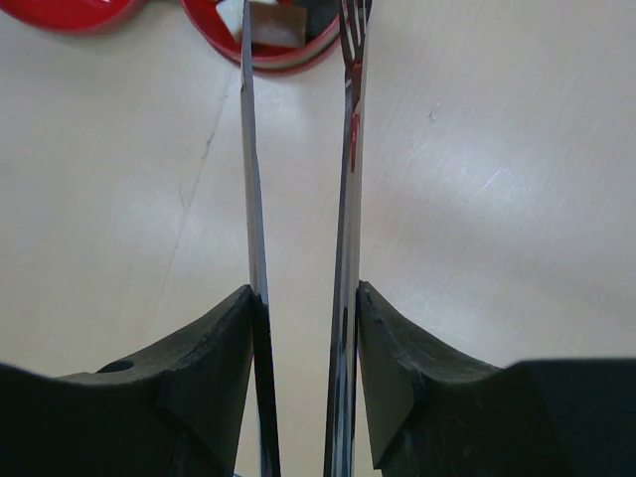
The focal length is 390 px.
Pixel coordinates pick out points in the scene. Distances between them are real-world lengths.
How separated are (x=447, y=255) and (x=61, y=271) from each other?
29.8cm

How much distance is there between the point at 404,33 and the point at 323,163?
9.9 centimetres

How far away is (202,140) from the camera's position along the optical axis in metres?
0.279

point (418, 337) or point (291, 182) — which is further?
point (291, 182)

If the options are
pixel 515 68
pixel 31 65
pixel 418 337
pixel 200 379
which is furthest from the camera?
pixel 31 65

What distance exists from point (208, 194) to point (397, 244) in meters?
0.142

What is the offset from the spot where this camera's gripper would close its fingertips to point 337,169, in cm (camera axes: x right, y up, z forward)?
(1.7, 7.0, 12.6)

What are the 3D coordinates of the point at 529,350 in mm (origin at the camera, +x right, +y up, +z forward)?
(156, -81, 290)

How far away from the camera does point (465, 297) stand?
286mm

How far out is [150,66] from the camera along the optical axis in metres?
0.272

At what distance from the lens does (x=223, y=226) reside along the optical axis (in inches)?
11.43

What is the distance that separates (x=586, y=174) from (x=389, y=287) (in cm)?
15.4

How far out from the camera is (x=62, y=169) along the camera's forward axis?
292 mm

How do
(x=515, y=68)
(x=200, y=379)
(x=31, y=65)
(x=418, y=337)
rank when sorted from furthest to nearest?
(x=31, y=65), (x=515, y=68), (x=418, y=337), (x=200, y=379)

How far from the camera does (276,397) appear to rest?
315 millimetres

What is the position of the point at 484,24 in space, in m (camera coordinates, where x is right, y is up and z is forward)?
(0.106, 0.140, 0.250)

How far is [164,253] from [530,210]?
267 mm

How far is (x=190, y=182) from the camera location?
0.286 metres

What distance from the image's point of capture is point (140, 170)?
0.943 feet

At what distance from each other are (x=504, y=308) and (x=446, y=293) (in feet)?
0.142

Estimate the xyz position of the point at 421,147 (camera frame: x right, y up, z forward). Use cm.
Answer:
(6.9, 6.4, 26.8)

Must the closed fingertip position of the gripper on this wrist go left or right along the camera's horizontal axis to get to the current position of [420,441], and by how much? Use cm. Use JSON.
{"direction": "right", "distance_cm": 1.9}

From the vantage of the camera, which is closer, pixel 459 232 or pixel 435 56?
pixel 435 56

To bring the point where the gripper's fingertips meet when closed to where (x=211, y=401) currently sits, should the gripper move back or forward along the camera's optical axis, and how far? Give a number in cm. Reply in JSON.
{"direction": "back", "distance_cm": 7.5}

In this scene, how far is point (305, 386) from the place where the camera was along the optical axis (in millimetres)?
311

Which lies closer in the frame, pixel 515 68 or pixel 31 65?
pixel 515 68

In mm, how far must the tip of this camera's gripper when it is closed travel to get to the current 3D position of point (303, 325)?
158
